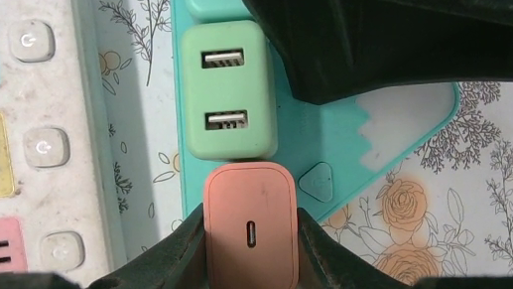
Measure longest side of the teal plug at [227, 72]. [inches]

1.5 inches

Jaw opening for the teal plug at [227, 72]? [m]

0.025 meters

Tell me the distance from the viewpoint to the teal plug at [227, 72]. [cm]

10.9 centimeters

